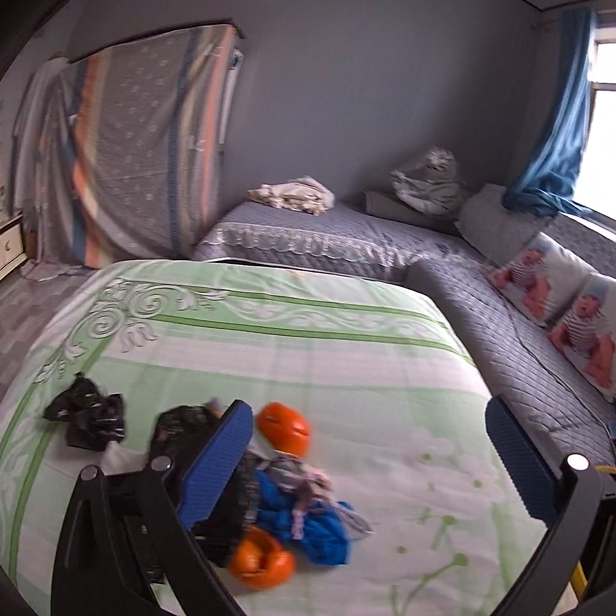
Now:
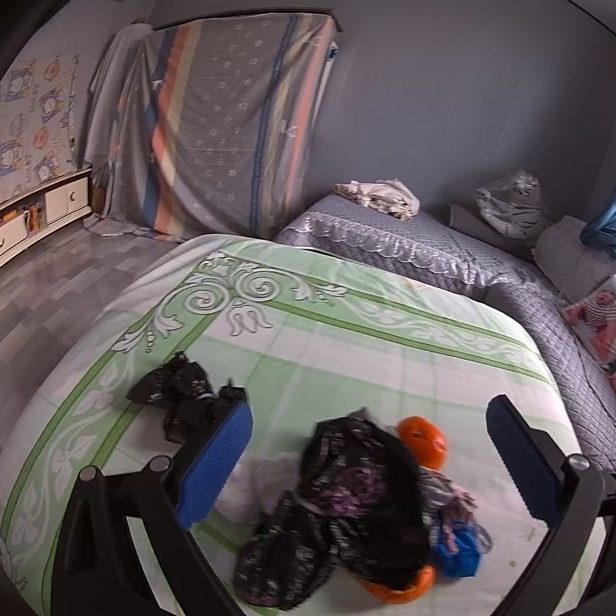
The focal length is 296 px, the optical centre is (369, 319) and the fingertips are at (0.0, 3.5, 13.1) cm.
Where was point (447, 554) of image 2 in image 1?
[298, 540]
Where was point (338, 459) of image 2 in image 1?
[173, 444]
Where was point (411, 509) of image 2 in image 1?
[233, 490]
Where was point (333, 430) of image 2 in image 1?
[170, 419]
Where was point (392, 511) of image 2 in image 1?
[226, 493]
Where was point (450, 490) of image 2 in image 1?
[300, 472]
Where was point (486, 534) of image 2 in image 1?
[358, 519]
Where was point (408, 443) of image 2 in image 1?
[263, 429]
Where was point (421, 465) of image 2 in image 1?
[276, 449]
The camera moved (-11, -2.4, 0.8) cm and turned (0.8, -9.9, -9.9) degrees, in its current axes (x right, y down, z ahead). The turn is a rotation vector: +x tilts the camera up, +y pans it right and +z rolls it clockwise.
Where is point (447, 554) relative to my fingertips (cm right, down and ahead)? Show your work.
In image 1: (298, 540)
Lens distortion: too large to triangulate
Depth ≈ 17.0 cm
Right of the camera ≈ 6.1 cm
Down from the camera ≈ 18.3 cm
From the fingertips = (right, down, depth) − fingertips = (6.1, 18.3, 17.0) − (0.0, 3.5, 13.1) = (6.1, 14.8, 3.9) cm
Between the fingers? no
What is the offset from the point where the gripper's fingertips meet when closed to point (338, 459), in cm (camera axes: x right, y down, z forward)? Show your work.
In image 1: (173, 444)
Lens distortion: too large to triangulate
Depth ≈ 18.6 cm
Right of the camera ≈ -2.1 cm
Down from the camera ≈ 9.6 cm
From the fingertips = (right, down, depth) − fingertips = (-2.1, 9.6, 18.6) − (0.0, 3.5, 13.1) = (-2.1, 6.1, 5.5) cm
Between the fingers? no
